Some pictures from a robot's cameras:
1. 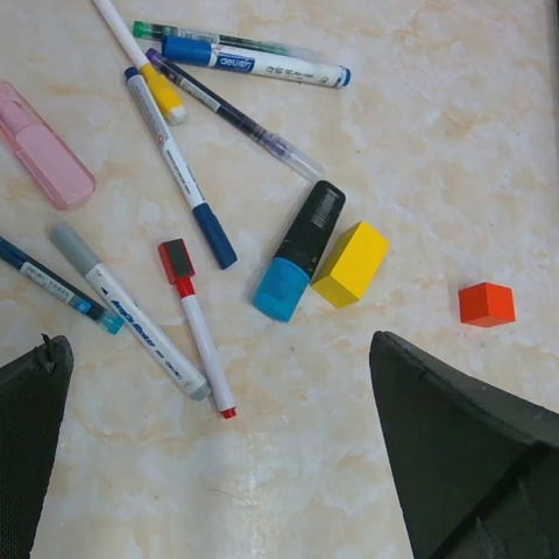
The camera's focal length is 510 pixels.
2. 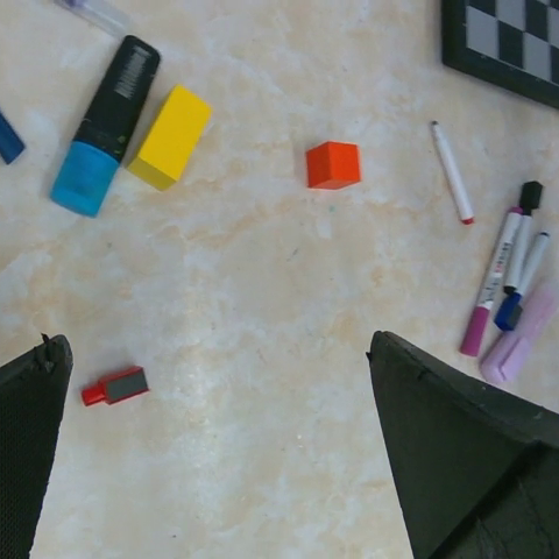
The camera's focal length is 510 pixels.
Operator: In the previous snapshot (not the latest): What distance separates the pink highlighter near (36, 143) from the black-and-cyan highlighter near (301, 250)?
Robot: Taking depth into account, the pink highlighter near (36, 143) and the black-and-cyan highlighter near (301, 250) are 165 mm apart.
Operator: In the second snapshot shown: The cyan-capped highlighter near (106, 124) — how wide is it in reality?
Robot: The span of the cyan-capped highlighter near (106, 124) from edge to edge is 27 mm.
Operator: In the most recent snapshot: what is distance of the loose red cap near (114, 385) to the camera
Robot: The camera is separated from the loose red cap near (114, 385) by 260 mm.
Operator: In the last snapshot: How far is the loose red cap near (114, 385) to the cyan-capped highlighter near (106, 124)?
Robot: The actual distance between the loose red cap near (114, 385) and the cyan-capped highlighter near (106, 124) is close to 137 mm.
